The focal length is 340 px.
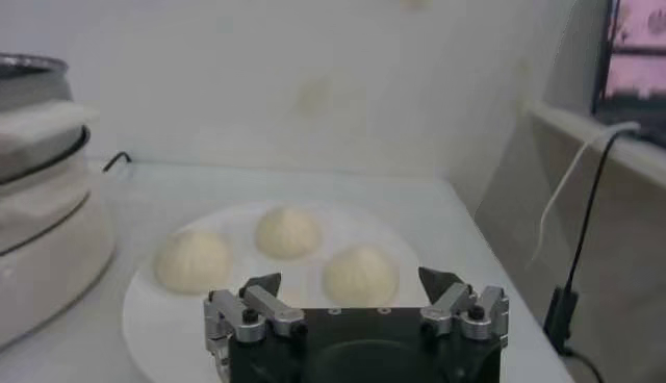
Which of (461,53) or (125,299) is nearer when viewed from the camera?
(125,299)

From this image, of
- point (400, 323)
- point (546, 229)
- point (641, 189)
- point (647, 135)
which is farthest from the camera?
point (546, 229)

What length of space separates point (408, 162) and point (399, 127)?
7.2cm

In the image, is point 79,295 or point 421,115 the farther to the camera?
point 421,115

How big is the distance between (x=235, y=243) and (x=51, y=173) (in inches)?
8.77

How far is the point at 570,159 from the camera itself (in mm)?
654

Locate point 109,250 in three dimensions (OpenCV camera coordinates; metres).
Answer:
(-0.282, 0.065, 0.425)

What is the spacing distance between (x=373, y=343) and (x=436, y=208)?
1.713 feet

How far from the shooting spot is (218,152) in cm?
65.2

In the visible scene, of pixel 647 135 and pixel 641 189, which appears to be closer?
pixel 647 135

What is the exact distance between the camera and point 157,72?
1.932 ft

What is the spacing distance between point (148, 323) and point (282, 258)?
173mm

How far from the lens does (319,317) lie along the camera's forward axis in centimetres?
16.1

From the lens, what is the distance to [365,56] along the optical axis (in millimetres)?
581

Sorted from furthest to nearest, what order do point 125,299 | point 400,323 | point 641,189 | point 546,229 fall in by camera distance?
point 546,229 > point 641,189 > point 125,299 > point 400,323

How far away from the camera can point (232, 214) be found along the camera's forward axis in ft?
1.662

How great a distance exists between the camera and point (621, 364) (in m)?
0.676

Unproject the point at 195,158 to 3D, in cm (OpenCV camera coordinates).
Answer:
(-27.0, -7.5, 65.7)

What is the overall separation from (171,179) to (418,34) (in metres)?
0.519

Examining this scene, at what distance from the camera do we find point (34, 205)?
28.9cm

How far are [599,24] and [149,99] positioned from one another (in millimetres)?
780

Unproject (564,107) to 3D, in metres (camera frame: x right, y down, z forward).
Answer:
(0.415, -0.164, 0.617)

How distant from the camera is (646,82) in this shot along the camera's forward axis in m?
0.534
